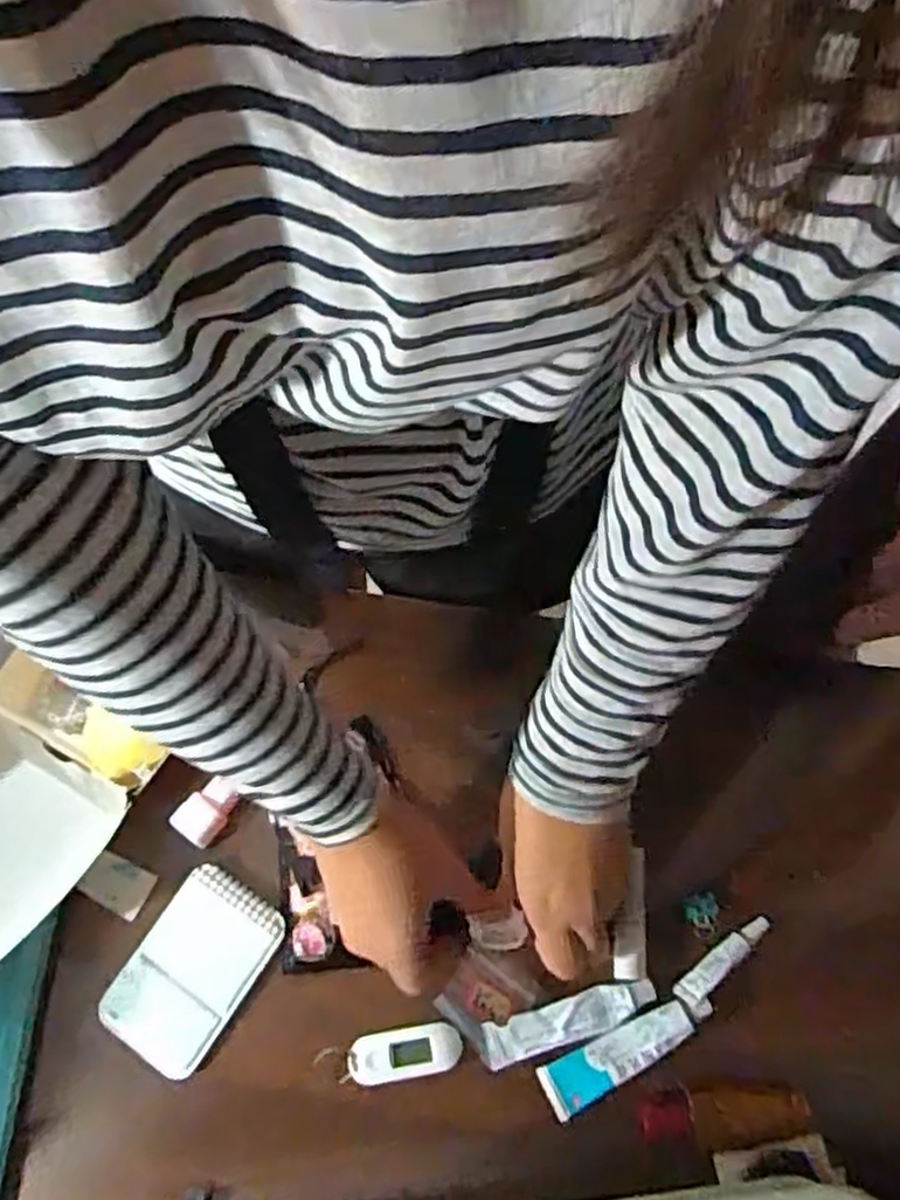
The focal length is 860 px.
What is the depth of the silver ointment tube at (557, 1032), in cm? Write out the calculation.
Endpoints: (480, 1052), (655, 993)
Physical span: about 10.5 cm
Span in pixels = sqrt((655 - 480)^2 + (1052 - 993)^2) = 185 px
Distance from the camera = focal length * physical span / span in pixels = 860 * 10.5 / 185 = 48.8 cm
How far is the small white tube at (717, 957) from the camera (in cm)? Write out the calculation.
Endpoints: (682, 1001), (766, 917)
Physical span: about 6.9 cm
Span in pixels = sqrt((766 - 682)^2 + (1001 - 917)^2) = 119 px
Distance from the camera = focal length * physical span / span in pixels = 860 * 6.9 / 119 = 49.9 cm
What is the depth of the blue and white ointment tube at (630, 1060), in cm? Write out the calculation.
Endpoints: (545, 1097), (712, 1009)
Physical span: about 10.5 cm
Span in pixels = sqrt((712 - 545)^2 + (1097 - 1009)^2) = 189 px
Distance from the camera = focal length * physical span / span in pixels = 860 * 10.5 / 189 = 47.8 cm
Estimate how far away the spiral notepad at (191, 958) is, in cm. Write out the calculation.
Endpoints: (251, 889), (133, 1054)
Physical span: about 12.0 cm
Span in pixels = sqrt((251 - 133)^2 + (1054 - 889)^2) = 203 px
Distance from the camera = focal length * physical span / span in pixels = 860 * 12.0 / 203 = 50.8 cm
